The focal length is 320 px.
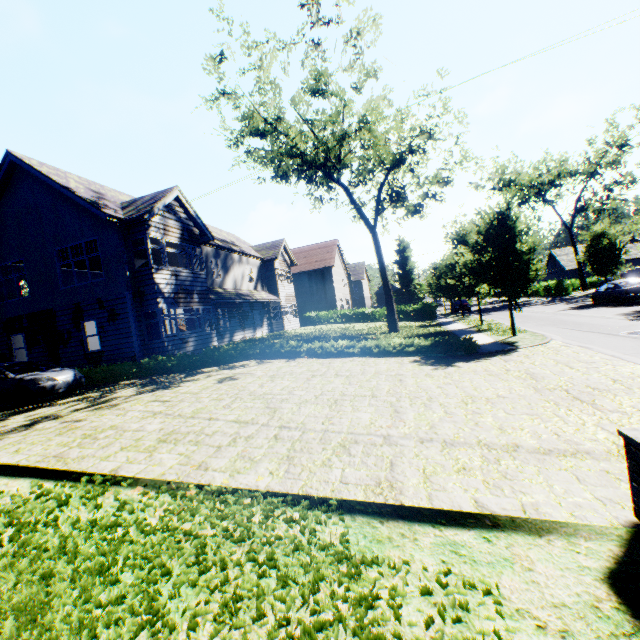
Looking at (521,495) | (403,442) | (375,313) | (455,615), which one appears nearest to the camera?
(455,615)

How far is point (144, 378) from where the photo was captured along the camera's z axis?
14.0 m

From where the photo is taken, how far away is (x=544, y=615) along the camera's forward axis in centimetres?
242

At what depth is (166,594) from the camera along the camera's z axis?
2844 millimetres

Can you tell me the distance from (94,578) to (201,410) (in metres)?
4.66

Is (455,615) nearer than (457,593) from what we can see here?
Yes

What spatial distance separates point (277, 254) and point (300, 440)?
25173mm

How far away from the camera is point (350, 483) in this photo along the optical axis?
13.5ft

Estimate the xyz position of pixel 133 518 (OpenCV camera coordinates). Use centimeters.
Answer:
(-223, 237, 382)

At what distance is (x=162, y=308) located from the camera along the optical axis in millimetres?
15266

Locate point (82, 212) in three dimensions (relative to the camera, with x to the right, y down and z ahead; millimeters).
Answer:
(-11365, -5144, 15312)

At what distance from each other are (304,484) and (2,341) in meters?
21.5

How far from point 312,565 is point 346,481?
1274 millimetres

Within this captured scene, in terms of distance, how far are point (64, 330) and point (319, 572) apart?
18469 mm

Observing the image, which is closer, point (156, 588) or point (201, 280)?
point (156, 588)

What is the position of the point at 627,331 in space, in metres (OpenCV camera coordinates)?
(12.00, 0.45, 12.49)

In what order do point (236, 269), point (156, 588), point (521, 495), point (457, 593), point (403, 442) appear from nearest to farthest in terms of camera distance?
point (457, 593) < point (156, 588) < point (521, 495) < point (403, 442) < point (236, 269)

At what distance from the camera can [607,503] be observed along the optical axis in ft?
11.3

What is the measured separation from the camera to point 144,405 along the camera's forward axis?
8312 millimetres

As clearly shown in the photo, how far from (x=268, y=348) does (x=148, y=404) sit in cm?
713

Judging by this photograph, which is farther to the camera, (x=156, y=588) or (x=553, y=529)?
(x=553, y=529)

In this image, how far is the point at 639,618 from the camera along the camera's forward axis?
233cm

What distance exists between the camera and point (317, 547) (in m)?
3.22
